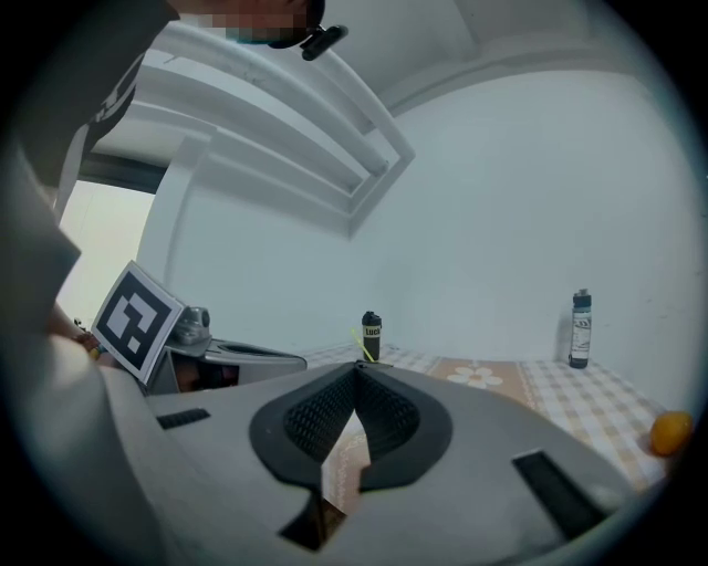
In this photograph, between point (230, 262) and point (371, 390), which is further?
point (230, 262)

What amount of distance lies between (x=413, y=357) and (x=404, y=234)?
62.1 centimetres

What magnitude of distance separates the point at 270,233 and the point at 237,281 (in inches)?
10.67

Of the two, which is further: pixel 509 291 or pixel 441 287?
pixel 441 287

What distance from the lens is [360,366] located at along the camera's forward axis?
4.02 inches

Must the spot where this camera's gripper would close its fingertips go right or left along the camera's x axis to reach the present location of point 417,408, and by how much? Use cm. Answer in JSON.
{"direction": "right", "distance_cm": 3.0}

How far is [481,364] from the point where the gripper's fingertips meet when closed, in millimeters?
703

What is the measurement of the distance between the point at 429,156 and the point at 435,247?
56.3cm

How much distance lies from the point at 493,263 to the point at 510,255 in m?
0.08

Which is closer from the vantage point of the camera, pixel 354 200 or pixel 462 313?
pixel 462 313

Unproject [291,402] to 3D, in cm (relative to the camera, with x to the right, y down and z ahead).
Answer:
(-2.4, 4.7, 5.3)

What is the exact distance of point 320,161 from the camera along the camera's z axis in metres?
0.93

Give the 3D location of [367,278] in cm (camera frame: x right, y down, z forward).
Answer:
(7.7, -1.7, 101.1)

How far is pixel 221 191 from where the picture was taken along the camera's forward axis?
55.7cm

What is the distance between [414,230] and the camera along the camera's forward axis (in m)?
0.83

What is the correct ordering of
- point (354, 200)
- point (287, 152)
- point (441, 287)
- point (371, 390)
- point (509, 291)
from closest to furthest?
1. point (371, 390)
2. point (509, 291)
3. point (441, 287)
4. point (287, 152)
5. point (354, 200)

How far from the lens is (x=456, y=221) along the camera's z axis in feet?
2.25

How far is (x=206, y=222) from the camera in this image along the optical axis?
51.6 cm

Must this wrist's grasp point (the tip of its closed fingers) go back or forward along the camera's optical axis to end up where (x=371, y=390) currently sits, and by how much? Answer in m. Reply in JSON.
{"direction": "back", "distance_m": 0.024}

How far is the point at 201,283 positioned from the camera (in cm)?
49.8

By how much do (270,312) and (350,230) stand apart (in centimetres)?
75.7

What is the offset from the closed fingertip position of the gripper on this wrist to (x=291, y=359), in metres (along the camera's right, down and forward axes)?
(-0.059, 0.029, 0.051)

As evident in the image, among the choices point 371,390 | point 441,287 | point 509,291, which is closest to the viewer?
point 371,390

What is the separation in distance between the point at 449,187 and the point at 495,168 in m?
0.25

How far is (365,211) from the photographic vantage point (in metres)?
1.08

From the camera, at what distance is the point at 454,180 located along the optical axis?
2.282ft

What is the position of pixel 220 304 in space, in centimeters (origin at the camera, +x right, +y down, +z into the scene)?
(-52.4, 9.3, 54.4)
